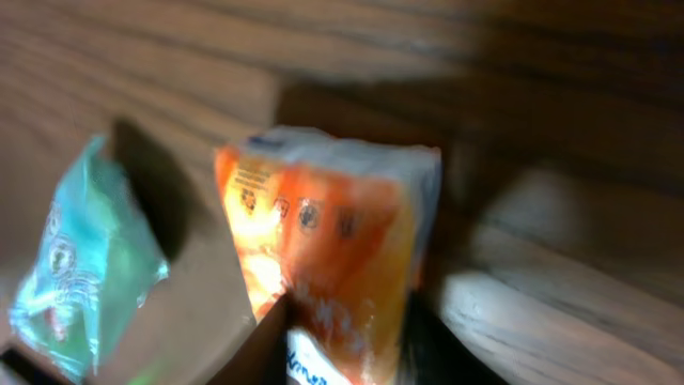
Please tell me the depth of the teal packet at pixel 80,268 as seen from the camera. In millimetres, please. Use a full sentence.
From the viewpoint of this photo, the teal packet at pixel 80,268 is 122 millimetres away.
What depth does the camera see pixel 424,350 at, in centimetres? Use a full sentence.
The depth of pixel 424,350 is 6.7 centimetres.
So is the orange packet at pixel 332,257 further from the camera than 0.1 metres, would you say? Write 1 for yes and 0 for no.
0
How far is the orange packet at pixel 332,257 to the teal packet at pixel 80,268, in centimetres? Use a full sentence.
The straight-line distance between the orange packet at pixel 332,257 and the teal packet at pixel 80,268 is 10.5 centimetres.
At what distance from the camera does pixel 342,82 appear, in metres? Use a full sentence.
From the lens, pixel 342,82 is about 0.085 metres away.
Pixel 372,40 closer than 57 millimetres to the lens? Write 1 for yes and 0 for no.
0
